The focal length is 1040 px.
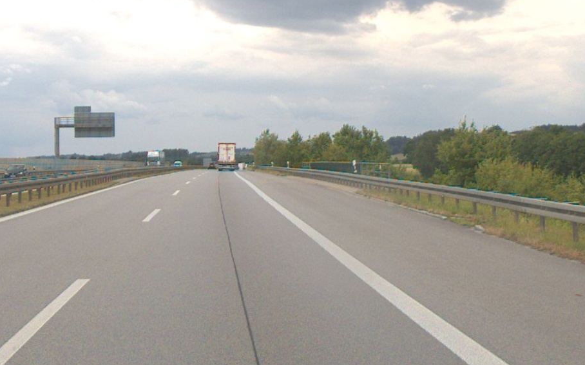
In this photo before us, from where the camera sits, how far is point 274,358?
797 centimetres

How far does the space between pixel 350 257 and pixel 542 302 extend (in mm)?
5113

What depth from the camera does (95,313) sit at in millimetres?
10261

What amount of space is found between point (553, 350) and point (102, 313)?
428 cm

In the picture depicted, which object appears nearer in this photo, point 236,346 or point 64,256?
point 236,346

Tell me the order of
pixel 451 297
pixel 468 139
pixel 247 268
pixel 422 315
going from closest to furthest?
pixel 422 315, pixel 451 297, pixel 247 268, pixel 468 139

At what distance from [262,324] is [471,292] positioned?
3.45 m

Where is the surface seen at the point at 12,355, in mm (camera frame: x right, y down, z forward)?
(-2175, 1283, 8023)

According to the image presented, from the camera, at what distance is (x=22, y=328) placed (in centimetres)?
936

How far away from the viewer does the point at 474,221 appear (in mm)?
25086

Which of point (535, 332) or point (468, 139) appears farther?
point (468, 139)

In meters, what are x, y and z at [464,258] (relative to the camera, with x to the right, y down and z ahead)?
(2.63, 1.11, 16.20)

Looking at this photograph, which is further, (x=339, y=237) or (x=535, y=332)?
(x=339, y=237)

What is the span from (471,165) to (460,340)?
36163 mm

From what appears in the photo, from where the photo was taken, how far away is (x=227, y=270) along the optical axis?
1422cm

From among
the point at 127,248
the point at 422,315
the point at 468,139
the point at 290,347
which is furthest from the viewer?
the point at 468,139

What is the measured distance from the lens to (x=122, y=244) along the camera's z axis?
18432 mm

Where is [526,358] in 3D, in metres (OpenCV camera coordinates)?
(1.80, 1.29, 8.17)

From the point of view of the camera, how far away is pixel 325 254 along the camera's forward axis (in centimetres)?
1687

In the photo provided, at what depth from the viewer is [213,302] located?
11.1m

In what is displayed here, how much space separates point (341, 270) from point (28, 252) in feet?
18.1

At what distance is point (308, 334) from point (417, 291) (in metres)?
3.43

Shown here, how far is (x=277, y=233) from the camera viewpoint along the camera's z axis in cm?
2118
